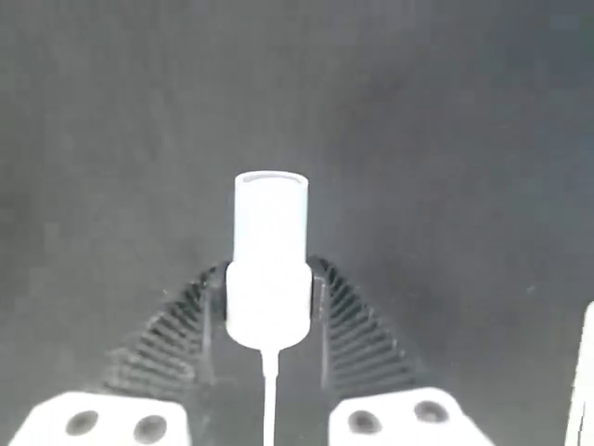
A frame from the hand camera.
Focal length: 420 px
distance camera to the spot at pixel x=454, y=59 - 0.174 metres.
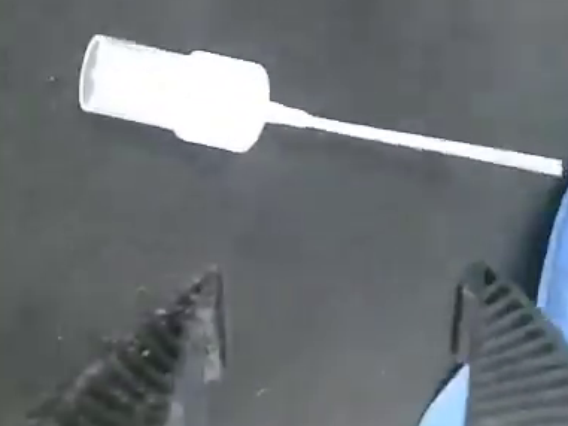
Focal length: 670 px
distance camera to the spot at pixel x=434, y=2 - 0.219 metres.
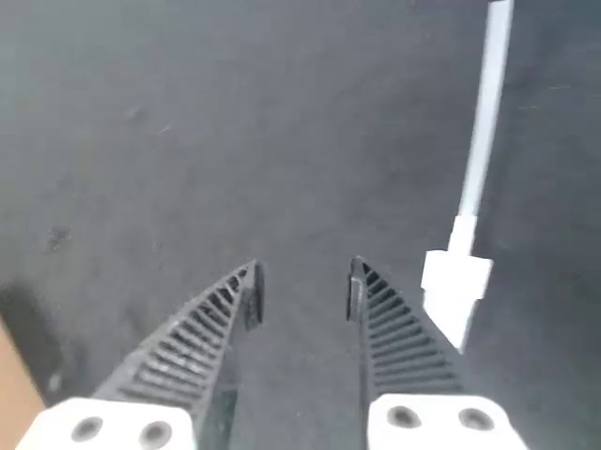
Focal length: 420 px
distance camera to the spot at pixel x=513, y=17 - 0.219 metres.
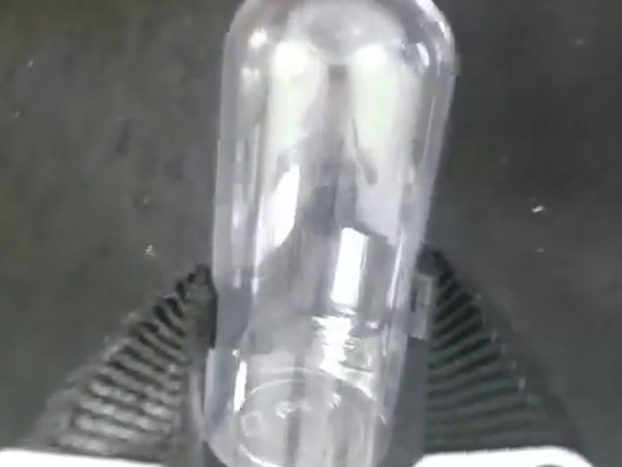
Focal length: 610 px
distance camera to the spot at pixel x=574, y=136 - 0.168 metres.
